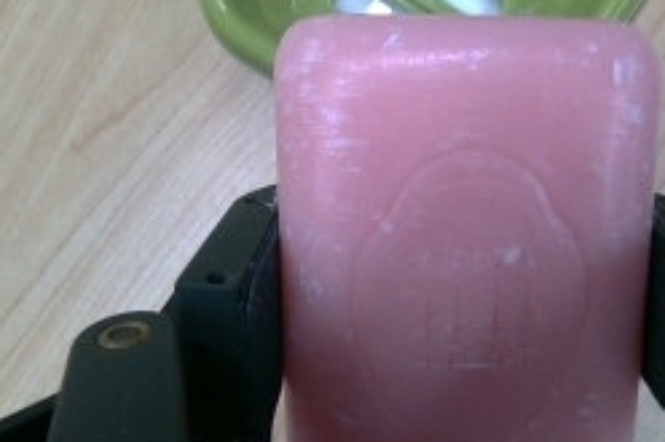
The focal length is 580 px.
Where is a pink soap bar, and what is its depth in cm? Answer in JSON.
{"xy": [470, 124], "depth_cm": 7.7}
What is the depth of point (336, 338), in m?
0.084
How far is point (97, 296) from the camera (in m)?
0.179
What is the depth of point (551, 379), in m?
0.084
